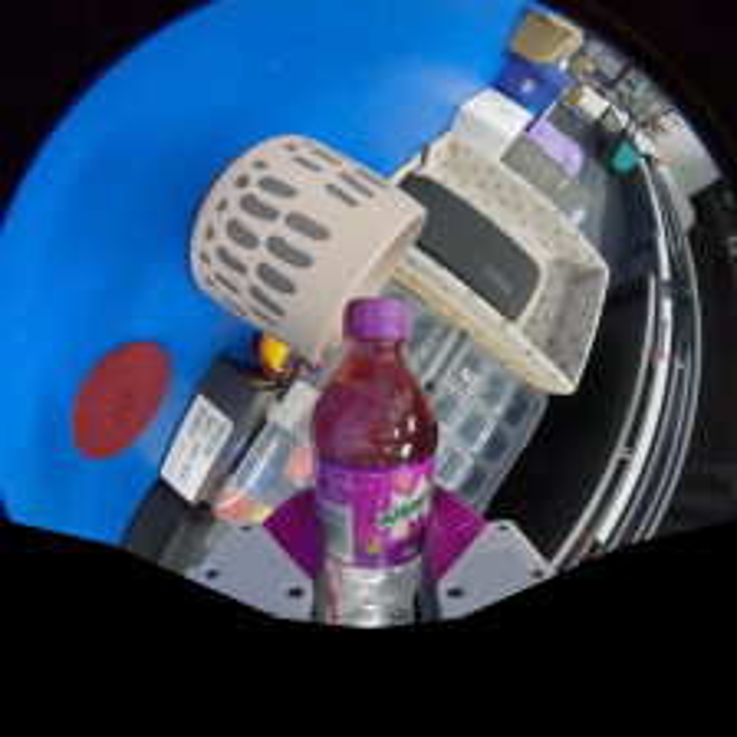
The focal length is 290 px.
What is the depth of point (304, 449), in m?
0.30
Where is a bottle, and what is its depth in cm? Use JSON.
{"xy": [373, 429], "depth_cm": 9.6}
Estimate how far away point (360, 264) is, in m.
0.09
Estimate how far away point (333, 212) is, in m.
0.09
